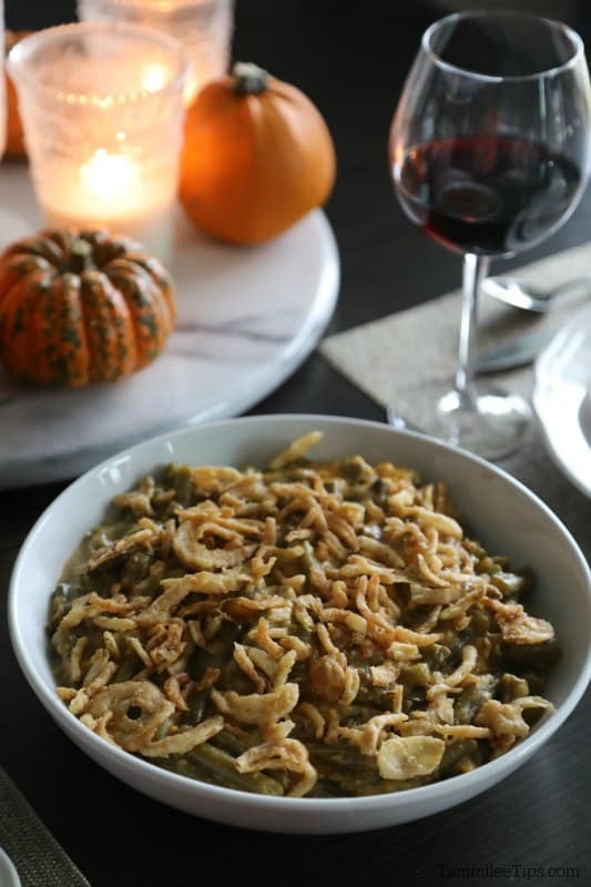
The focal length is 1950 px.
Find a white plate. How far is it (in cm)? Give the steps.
Location: (567, 397)
Endpoints: (567, 322), (569, 479)
Apparent span = √((569 - 567)² + (479 - 322)²) = 157 px
Real span ≈ 7.5 cm
Distance from the camera = focal length · real span / apparent span = 1950 · 7.5 / 157 = 93.2 cm
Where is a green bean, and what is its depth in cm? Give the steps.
Location: (230, 772)
Endpoints: (189, 752), (282, 794)
Apparent span = √((282 - 189)² + (794 - 752)²) = 102 px
Real span ≈ 3.9 cm
Distance from the camera = focal length · real span / apparent span = 1950 · 3.9 / 102 = 74.6 cm
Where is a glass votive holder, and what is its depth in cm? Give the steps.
Location: (103, 128)
Endpoints: (79, 26), (165, 261)
Apparent span = √((165 - 79)² + (261 - 26)²) = 250 px
Real span ≈ 13.4 cm
Distance from the camera = focal length · real span / apparent span = 1950 · 13.4 / 250 = 104.5 cm
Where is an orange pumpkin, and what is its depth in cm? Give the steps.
Location: (253, 156)
Endpoints: (244, 243), (262, 70)
Apparent span = √((262 - 244)² + (243 - 70)²) = 174 px
Real span ≈ 9.4 cm
Distance from the camera = focal length · real span / apparent span = 1950 · 9.4 / 174 = 105.3 cm
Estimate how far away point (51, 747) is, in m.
0.80
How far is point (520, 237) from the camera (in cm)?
91.0
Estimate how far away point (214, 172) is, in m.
1.05
